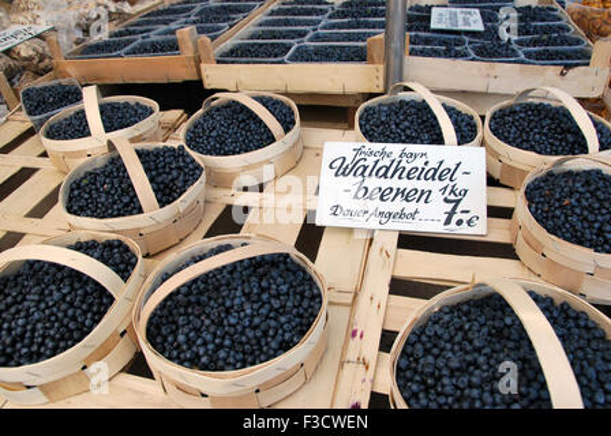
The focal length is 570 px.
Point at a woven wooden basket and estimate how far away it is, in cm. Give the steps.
Location: (243, 379)
Edge pixels: (161, 263), (287, 395)
Size in the image = sqrt((287 - 161)^2 + (395 - 263)^2) = 182 px
Physical size: about 19.0 cm
Distance = focal length * physical size / size in the image = 570 * 19.0 / 182 = 59.5 cm
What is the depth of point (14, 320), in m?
0.644
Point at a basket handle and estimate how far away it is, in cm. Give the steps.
Location: (203, 270)
Edge pixels: (141, 312), (278, 243)
Size in the image = sqrt((278 - 141)^2 + (312 - 243)^2) = 153 px
Physical size: about 16.7 cm
Distance = focal length * physical size / size in the image = 570 * 16.7 / 153 = 62.2 cm
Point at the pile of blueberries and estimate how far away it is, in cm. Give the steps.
Location: (236, 314)
Edge pixels: (149, 339), (319, 289)
Size in the image = sqrt((319 - 149)^2 + (339 - 289)^2) = 177 px
Physical size: about 19.7 cm
Distance = focal length * physical size / size in the image = 570 * 19.7 / 177 = 63.4 cm
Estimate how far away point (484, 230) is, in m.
0.782
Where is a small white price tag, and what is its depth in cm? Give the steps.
Location: (403, 187)
Edge pixels: (319, 184), (486, 192)
Size in the image = sqrt((486 - 319)^2 + (192 - 184)^2) = 167 px
Physical size: about 23.3 cm
Distance = focal length * physical size / size in the image = 570 * 23.3 / 167 = 79.5 cm
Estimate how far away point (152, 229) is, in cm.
78.2
